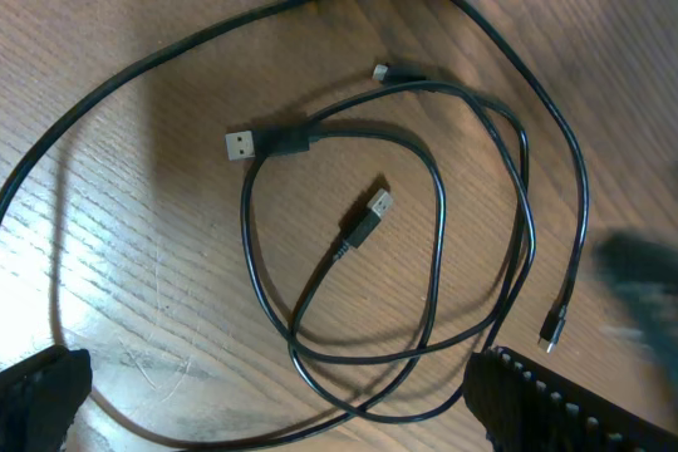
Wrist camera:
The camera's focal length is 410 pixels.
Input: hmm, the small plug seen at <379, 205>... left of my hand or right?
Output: Right
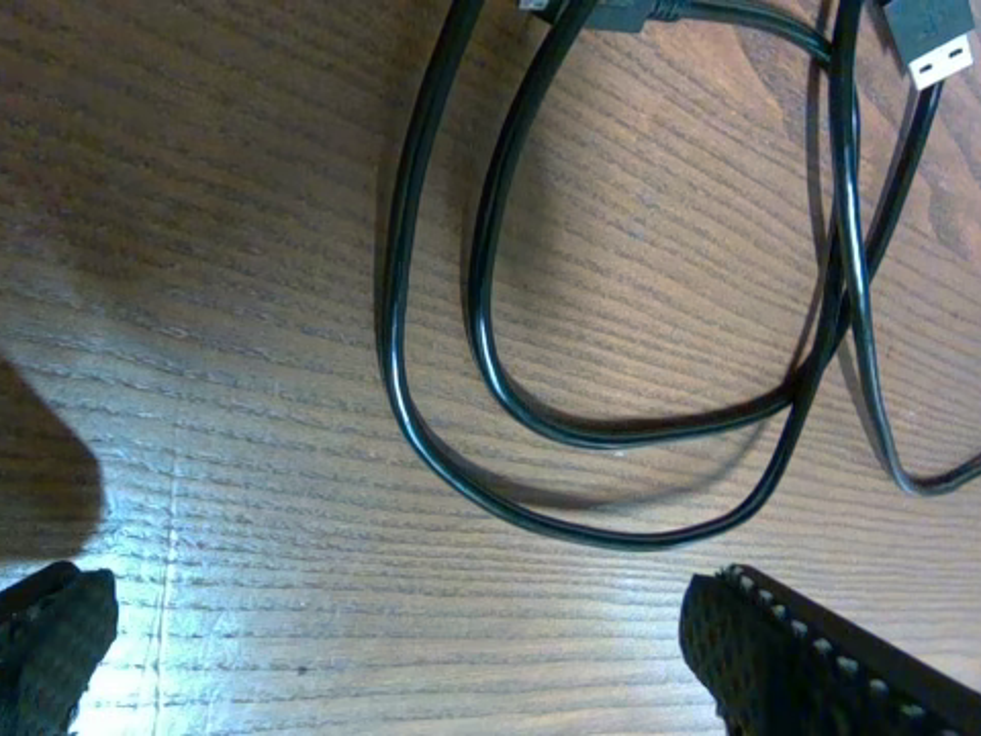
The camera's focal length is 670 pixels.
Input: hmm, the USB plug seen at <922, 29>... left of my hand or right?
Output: Right
